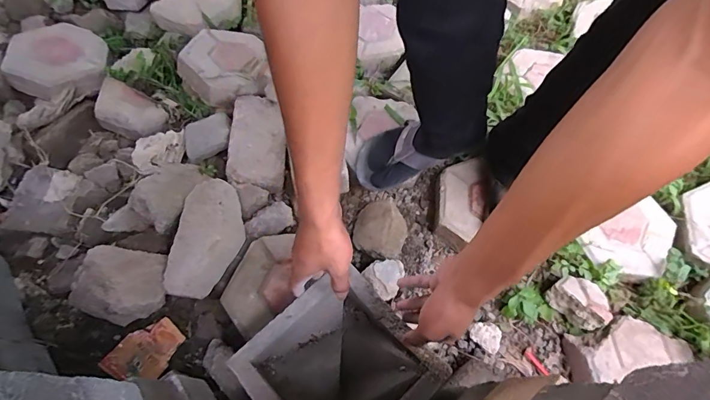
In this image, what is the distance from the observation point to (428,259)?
2.362ft

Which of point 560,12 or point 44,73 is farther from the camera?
point 560,12

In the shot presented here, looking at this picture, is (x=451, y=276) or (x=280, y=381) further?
(x=280, y=381)

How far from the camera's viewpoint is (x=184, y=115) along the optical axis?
2.777 feet

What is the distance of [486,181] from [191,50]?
661 millimetres

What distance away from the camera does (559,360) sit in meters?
0.665

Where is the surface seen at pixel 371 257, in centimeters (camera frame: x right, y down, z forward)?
(2.8, 9.7, 68.4)

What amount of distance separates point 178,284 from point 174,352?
0.353 feet

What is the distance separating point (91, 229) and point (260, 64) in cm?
47.1

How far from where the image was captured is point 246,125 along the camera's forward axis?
806 mm

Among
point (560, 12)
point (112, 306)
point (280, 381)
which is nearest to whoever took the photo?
point (280, 381)

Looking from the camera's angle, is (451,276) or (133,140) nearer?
(451,276)

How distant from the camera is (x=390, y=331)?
528 mm

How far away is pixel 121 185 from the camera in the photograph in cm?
80.3

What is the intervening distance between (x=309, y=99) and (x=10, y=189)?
30.65 inches

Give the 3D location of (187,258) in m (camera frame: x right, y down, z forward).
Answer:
(-0.263, 0.092, 0.634)

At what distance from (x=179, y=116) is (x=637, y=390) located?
856 mm

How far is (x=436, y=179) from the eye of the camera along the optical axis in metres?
0.795

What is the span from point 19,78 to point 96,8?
0.910ft

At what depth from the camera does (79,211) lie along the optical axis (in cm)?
75.6

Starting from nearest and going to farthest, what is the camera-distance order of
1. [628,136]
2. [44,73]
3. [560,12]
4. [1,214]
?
[628,136], [1,214], [44,73], [560,12]

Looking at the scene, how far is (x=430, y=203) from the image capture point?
76.4 centimetres

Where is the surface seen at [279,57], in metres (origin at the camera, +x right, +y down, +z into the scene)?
(-0.058, -0.110, 0.313)
